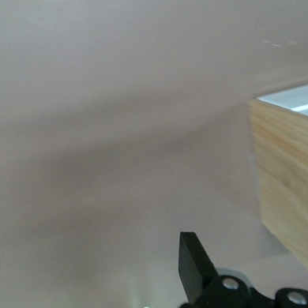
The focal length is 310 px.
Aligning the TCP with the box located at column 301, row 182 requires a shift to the right.
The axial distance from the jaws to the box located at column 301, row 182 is 270 millimetres.
